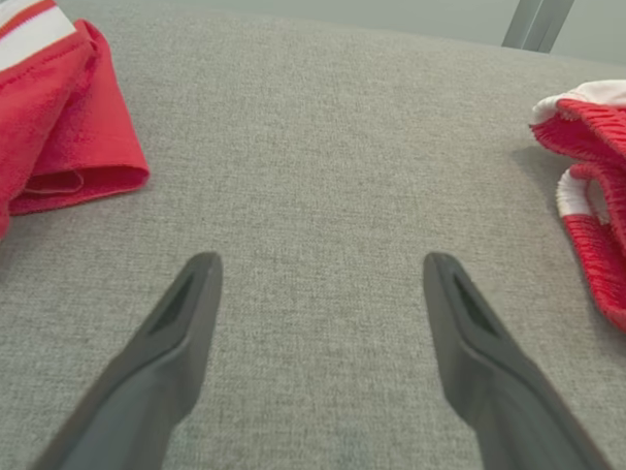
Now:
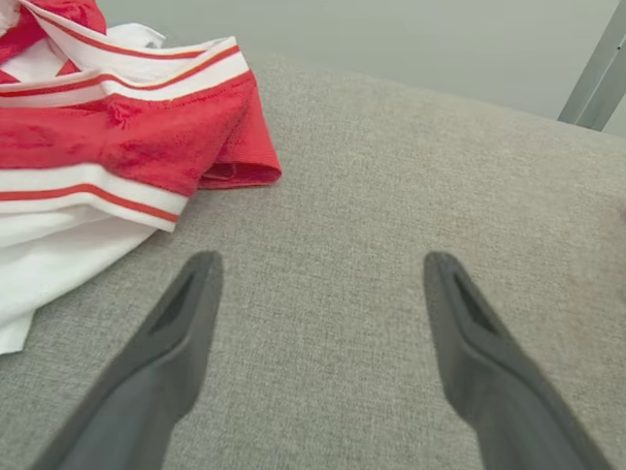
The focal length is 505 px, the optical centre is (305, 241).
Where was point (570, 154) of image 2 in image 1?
[526, 88]
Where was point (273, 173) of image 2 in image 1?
[138, 173]
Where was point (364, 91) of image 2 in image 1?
[270, 39]
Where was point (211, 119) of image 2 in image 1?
[6, 117]
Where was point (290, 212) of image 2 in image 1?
[167, 226]
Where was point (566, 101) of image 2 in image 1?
[510, 22]
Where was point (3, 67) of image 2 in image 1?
out of view
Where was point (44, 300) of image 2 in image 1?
out of view
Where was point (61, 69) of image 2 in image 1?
out of view
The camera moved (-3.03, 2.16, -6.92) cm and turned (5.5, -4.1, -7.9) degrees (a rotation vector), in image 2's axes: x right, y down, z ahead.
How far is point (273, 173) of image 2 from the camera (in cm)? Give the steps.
Match in image 1: (138, 173)
Lens distortion: small
Corrected for the turn = (138, 173) rotated by (-5.5, 4.1, 7.9) degrees = (186, 203)
Shift in x = 186 - 273 = -87 px
Pixels from centre = 186 - 305 = -119 px
Depth = (focal length * move right - pixels from centre * move ahead) / shift = (505 * (-3.03) - (-119) * (-6.92)) / (-87) = (-1530.15 - 823.48) / (-87) = -2353.63 / (-87) = 27.1 cm
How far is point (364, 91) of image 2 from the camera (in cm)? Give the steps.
Match in image 1: (270, 39)
Lens distortion: small
Corrected for the turn = (270, 39) rotated by (-5.5, 4.1, 7.9) degrees = (331, 93)
Shift in x = 331 - 364 = -33 px
Pixels from centre = 331 - 305 = 26 px
Depth = (focal length * move right - pixels from centre * move ahead) / shift = (505 * (-3.03) - 26 * (-6.92)) / (-33) = (-1530.15 - (-179.92)) / (-33) = -1350.23 / (-33) = 40.9 cm
